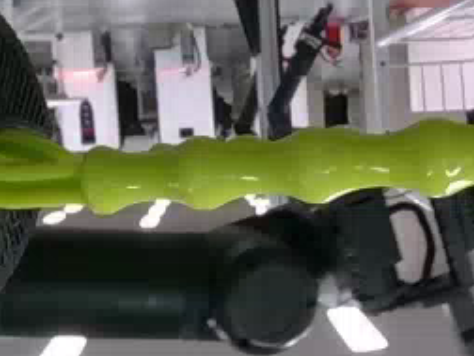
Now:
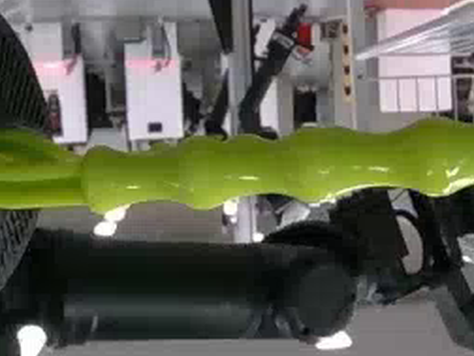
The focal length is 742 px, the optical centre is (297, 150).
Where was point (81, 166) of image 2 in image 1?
moved
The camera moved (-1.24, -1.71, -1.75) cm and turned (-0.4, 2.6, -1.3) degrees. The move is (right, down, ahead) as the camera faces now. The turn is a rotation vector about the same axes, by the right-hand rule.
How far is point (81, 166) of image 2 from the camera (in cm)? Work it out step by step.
Match in image 1: it moved, so can't triangulate
Depth ≈ 13.9 cm
